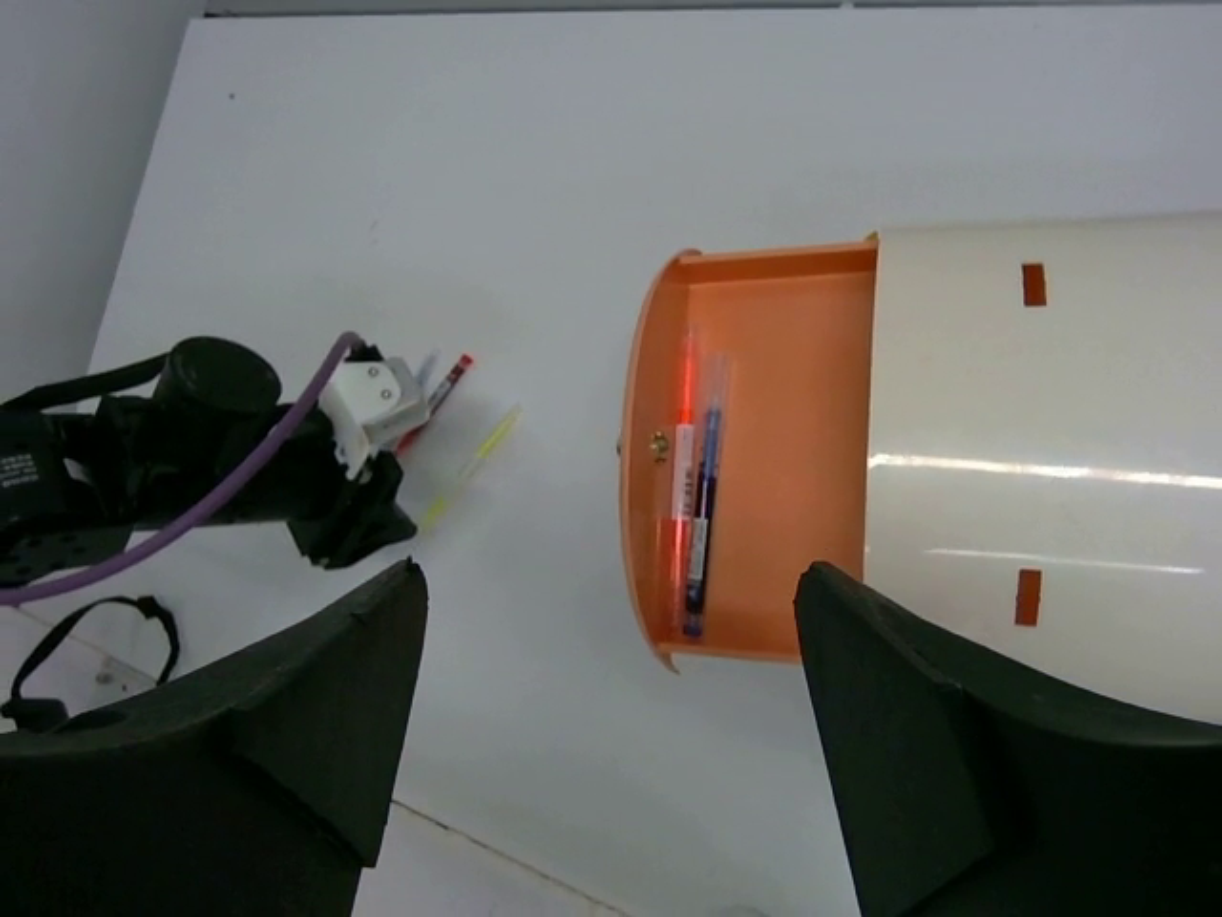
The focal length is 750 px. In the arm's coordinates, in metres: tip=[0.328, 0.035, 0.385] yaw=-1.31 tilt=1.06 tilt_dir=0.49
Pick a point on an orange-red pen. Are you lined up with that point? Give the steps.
Orange-red pen: at (682, 461)
Where the gripper would land if it went straight down: (837, 585)
Offset right in the picture ≈ -0.052 m
Offset up in the picture ≈ 0.061 m
Picture right, in the arm's axes = (cos(yaw), sin(yaw)) = (cos(-1.31), sin(-1.31)) = (0.258, -0.966)
Picture up, in the arm's axes = (-sin(yaw), cos(yaw)) = (0.966, 0.258)
Move = offset right × picture right + offset up × picture up = -0.052 × (0.258, -0.966) + 0.061 × (0.966, 0.258) = (0.046, 0.066) m
Goal = tip + move = (0.328, 0.035) + (0.046, 0.066) = (0.374, 0.101) m
Length of the move = √(0.046² + 0.066²) = 0.080 m
Lined up (within 0.02 m)? 0.080 ≥ 0.02, so no
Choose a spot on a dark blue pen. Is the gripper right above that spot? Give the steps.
Dark blue pen: at (705, 497)
Where the gripper would land if it went straight down: (837, 585)
Offset right in the picture ≈ -0.041 m
Offset up in the picture ≈ 0.043 m
Picture right, in the arm's axes = (cos(yaw), sin(yaw)) = (cos(-1.31), sin(-1.31)) = (0.258, -0.966)
Picture up, in the arm's axes = (-sin(yaw), cos(yaw)) = (0.966, 0.258)
Move = offset right × picture right + offset up × picture up = -0.041 × (0.258, -0.966) + 0.043 × (0.966, 0.258) = (0.031, 0.051) m
Goal = tip + move = (0.328, 0.035) + (0.031, 0.051) = (0.359, 0.086) m
Length of the move = √(0.031² + 0.051²) = 0.060 m
Lined up (within 0.02 m)? 0.060 ≥ 0.02, so no
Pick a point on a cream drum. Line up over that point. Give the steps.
Cream drum: at (1070, 461)
Where the gripper would land if it went straight down: (837, 585)
Offset right in the picture ≈ 0.107 m
Offset up in the picture ≈ 0.039 m
Picture right, in the arm's axes = (cos(yaw), sin(yaw)) = (cos(-1.31), sin(-1.31)) = (0.258, -0.966)
Picture up, in the arm's axes = (-sin(yaw), cos(yaw)) = (0.966, 0.258)
Move = offset right × picture right + offset up × picture up = 0.107 × (0.258, -0.966) + 0.039 × (0.966, 0.258) = (0.065, -0.093) m
Goal = tip + move = (0.328, 0.035) + (0.065, -0.093) = (0.393, -0.058) m
Length of the move = √(0.065² + (-0.093)²) = 0.113 m
Lined up to begin with (within 0.02 m)? 0.113 ≥ 0.02, so no
